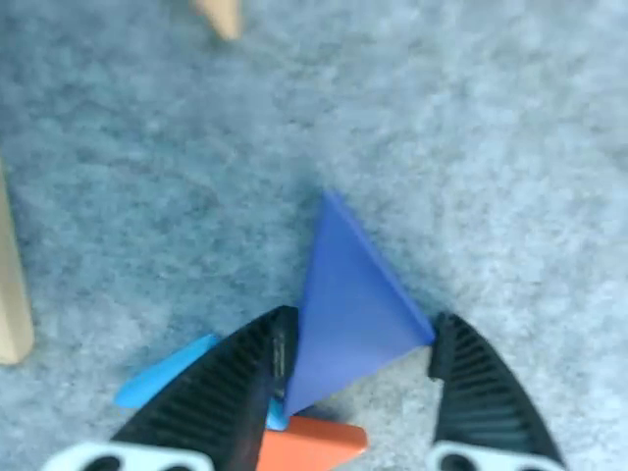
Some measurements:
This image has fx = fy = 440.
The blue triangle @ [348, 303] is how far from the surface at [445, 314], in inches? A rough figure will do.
1 in
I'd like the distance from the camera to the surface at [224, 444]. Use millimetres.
80 mm
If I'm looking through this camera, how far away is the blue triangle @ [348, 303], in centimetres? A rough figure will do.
11 cm
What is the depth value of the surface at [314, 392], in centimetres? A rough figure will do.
12 cm
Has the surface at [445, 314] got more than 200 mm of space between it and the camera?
No
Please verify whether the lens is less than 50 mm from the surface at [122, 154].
No
